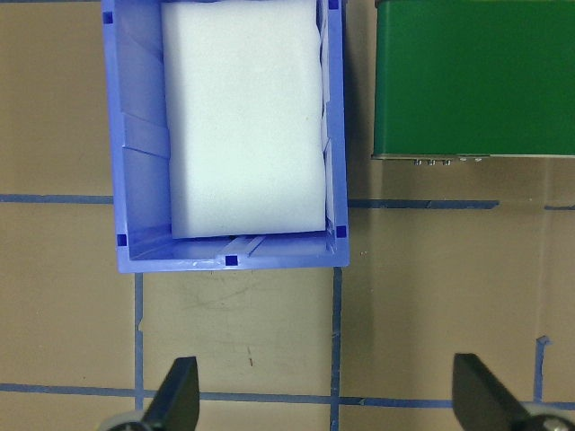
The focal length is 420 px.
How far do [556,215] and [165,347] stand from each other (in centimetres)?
48.8

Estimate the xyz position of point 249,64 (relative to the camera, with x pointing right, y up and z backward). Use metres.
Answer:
(-0.045, 0.165, -0.451)

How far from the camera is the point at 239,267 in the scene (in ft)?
1.16

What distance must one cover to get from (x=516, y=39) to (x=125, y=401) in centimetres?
59.8

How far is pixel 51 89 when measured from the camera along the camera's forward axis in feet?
1.65

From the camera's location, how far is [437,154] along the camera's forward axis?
41.1 cm

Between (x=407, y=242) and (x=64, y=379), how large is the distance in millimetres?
458

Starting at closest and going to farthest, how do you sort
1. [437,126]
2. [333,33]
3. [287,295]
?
1. [333,33]
2. [437,126]
3. [287,295]

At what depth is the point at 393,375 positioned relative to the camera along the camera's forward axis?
49.8cm

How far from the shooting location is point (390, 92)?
412 millimetres

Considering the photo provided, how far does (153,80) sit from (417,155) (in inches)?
11.02

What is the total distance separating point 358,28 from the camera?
476mm

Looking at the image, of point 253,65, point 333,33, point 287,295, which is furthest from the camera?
point 287,295

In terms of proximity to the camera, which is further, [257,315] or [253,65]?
[257,315]

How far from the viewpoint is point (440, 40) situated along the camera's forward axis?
40.6cm

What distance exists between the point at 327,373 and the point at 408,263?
165mm

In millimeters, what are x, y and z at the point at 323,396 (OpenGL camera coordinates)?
(40, -219, -504)

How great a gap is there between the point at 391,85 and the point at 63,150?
39.1 cm

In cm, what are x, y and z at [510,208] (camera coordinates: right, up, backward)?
(25.3, 0.8, -47.8)

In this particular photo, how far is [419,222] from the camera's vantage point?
0.48m

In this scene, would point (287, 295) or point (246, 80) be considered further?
point (287, 295)

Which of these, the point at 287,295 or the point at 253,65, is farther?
the point at 287,295

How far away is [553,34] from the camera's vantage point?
15.70 inches
